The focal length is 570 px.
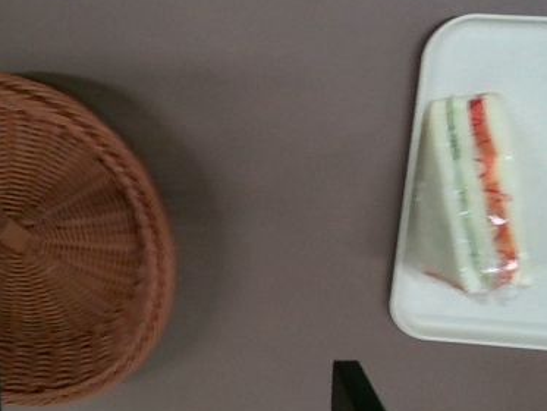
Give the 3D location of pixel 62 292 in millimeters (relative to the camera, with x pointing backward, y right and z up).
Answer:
(-498, -188, -77)

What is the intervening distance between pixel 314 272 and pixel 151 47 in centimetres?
22.8

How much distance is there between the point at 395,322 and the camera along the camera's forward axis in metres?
0.490

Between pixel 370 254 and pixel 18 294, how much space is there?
0.313 m

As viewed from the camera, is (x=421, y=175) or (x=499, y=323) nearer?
(x=421, y=175)

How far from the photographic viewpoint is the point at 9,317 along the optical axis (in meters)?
0.512

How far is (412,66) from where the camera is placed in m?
0.426

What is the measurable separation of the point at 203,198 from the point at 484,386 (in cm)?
29.7

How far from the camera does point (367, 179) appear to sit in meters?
0.459

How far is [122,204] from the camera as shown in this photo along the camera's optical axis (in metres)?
0.464

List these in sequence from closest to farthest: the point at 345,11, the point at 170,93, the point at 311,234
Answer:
the point at 345,11 → the point at 170,93 → the point at 311,234

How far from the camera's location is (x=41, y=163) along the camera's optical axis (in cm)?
45.8

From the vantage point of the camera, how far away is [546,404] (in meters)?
0.520

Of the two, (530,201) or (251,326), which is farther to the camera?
(251,326)

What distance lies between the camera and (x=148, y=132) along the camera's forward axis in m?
0.454

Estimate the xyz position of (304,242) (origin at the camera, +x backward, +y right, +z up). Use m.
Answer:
(-0.481, 0.025, -0.031)

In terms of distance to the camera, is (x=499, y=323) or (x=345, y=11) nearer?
(x=345, y=11)

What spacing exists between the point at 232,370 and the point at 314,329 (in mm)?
88

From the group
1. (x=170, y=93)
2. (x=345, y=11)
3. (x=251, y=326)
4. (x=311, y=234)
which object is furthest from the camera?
(x=251, y=326)

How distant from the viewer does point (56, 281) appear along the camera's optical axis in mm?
493

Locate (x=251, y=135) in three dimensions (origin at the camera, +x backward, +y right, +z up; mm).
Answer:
(-451, -18, 56)

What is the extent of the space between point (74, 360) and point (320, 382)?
22.3 cm

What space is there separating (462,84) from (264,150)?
157 millimetres
